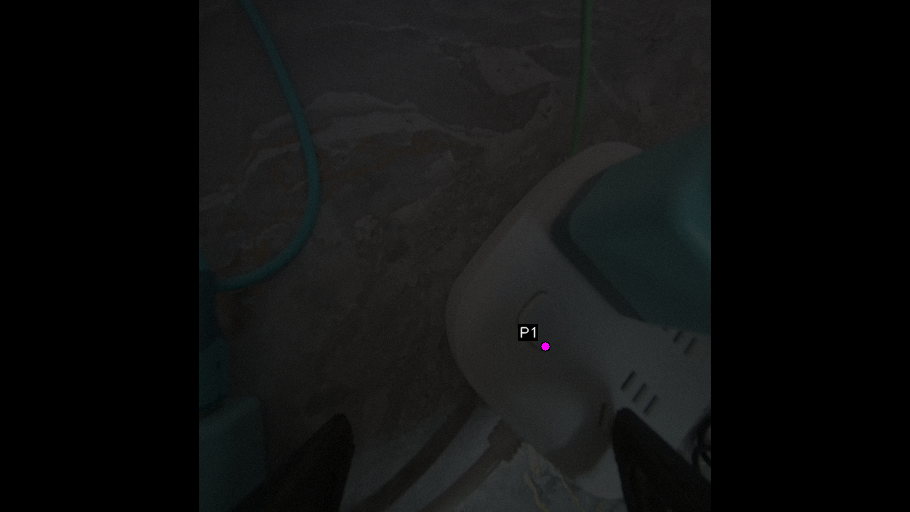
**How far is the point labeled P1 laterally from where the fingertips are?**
Just about 2.1 centimeters to the right.

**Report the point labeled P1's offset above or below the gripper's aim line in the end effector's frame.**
It's 2.4 centimeters up.

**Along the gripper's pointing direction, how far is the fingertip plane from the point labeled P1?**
About 0.9 centimeters along the axis.

